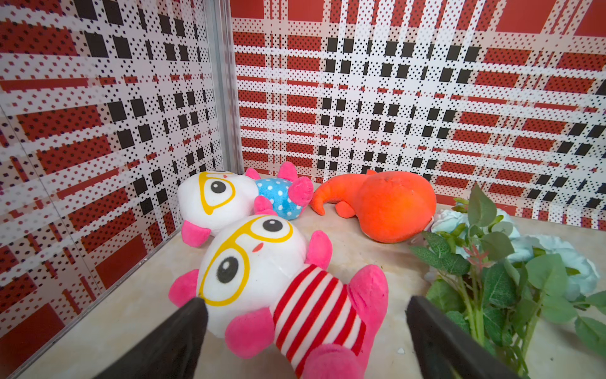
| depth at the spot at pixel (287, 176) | 15 inches |
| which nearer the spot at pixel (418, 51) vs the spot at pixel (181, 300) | the spot at pixel (181, 300) |
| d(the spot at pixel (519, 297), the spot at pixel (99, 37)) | 20 inches |
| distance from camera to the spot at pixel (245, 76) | 19 inches |
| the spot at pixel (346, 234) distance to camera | 14 inches |
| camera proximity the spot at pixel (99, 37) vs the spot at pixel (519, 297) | the spot at pixel (519, 297) |
